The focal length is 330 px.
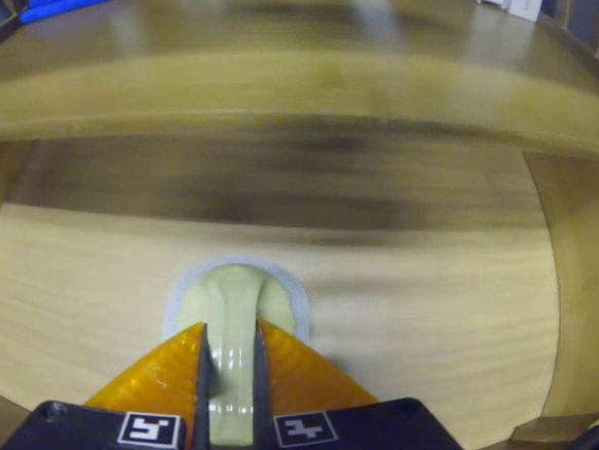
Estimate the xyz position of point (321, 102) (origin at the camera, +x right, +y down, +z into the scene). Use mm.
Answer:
(10, -52, 117)

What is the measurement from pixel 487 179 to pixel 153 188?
282mm

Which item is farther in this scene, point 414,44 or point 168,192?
point 168,192

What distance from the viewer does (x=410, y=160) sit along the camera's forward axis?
0.260 meters

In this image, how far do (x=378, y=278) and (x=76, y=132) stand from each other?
201 millimetres

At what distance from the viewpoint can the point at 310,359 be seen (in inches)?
4.47

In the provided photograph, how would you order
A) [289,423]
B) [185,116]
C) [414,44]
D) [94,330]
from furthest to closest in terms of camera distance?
[94,330] > [414,44] > [185,116] > [289,423]

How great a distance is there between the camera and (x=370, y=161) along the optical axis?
0.257 metres

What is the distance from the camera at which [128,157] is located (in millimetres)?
252

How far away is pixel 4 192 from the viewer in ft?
0.714

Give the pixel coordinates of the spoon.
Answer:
[237,312]

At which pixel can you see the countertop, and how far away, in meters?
(274, 54), 0.136 meters

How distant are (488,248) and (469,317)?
6.3cm

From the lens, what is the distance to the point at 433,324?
8.01 inches

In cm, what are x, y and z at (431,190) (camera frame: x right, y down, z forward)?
(10.6, -2.8, 24.9)

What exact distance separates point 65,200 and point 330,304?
0.231 metres

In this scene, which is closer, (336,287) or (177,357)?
(177,357)

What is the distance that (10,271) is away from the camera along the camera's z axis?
194 millimetres

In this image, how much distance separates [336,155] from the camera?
0.259 meters

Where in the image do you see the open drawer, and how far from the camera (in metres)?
[77,302], 0.194 metres
